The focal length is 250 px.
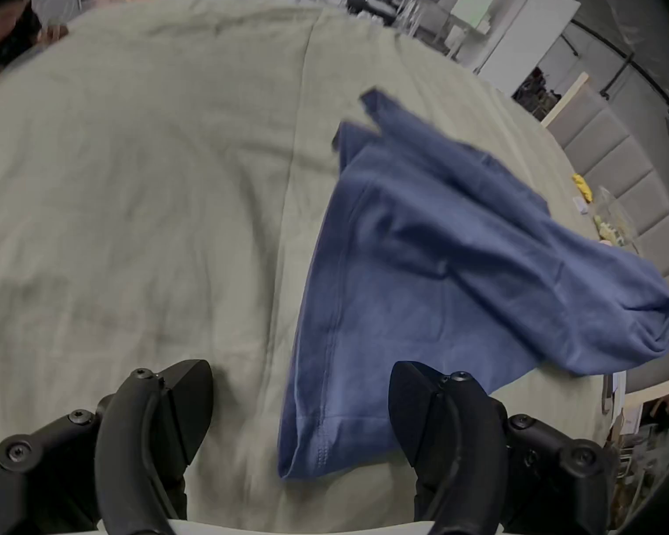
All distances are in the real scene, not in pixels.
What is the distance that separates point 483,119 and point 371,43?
0.24 m

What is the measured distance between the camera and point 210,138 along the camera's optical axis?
130 millimetres

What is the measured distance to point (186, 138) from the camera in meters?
0.12

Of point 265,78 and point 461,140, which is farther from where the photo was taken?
point 461,140

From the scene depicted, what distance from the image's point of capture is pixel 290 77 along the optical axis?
0.19 m

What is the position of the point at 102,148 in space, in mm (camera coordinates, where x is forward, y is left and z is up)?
(98, 145, 75)

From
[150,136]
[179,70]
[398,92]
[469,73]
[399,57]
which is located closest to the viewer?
[150,136]

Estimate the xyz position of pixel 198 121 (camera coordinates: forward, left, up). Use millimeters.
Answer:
(131, 89, 98)

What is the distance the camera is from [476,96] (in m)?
0.41

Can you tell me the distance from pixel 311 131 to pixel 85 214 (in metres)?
0.16

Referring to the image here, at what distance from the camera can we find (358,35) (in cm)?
33.3

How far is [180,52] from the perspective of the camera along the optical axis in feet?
0.52

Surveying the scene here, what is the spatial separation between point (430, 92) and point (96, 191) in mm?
401

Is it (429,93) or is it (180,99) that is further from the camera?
(429,93)

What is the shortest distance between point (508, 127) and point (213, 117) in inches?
22.20

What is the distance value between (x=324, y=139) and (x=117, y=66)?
238mm

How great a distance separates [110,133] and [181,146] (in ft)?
0.19

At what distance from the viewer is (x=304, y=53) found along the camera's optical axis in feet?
0.72

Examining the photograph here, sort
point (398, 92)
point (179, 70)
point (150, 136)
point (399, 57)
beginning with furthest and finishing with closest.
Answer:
point (399, 57) > point (398, 92) > point (179, 70) > point (150, 136)

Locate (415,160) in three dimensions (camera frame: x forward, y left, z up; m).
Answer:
(0.184, -0.067, 0.084)

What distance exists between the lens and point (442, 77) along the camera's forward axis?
1.215ft

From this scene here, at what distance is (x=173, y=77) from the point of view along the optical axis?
0.14 meters

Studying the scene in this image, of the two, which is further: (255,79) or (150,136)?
(255,79)
